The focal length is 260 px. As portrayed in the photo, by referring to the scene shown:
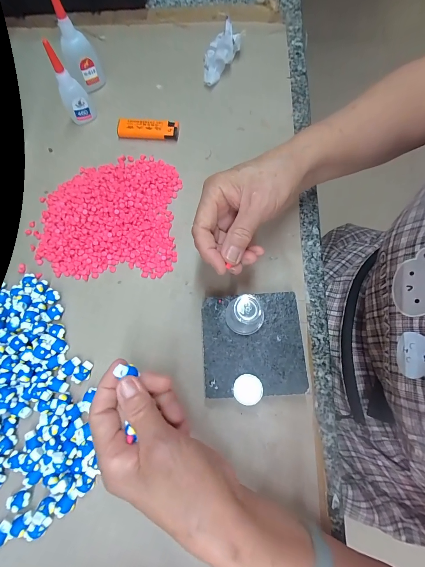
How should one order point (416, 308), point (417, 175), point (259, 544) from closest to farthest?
point (259, 544) < point (416, 308) < point (417, 175)

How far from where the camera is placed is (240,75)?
0.397 m

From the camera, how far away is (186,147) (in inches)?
13.91

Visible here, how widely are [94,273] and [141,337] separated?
92mm

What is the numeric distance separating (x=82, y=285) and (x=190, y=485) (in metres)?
0.231

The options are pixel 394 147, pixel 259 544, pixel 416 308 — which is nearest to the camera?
pixel 259 544

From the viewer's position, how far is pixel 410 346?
0.628 ft

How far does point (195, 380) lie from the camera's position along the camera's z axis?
0.272 m

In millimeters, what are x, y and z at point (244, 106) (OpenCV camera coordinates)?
(45, -247, 370)

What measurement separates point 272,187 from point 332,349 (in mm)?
196

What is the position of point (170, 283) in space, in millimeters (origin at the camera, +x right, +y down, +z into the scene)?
(-48, 0, 300)

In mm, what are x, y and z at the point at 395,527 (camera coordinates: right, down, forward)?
(204, 271, 295)

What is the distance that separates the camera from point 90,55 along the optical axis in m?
0.360

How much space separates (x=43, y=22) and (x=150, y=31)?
0.171 metres

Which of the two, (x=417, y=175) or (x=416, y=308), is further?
(x=417, y=175)

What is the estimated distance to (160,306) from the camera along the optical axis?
0.296 m

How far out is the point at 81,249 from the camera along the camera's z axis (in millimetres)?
302

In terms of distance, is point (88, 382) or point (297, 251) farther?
point (297, 251)

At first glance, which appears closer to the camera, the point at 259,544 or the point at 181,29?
the point at 259,544

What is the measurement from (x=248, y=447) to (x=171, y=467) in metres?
0.109

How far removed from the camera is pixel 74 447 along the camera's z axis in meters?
0.252

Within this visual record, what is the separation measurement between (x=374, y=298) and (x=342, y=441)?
182 mm

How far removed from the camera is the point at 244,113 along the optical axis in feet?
1.214
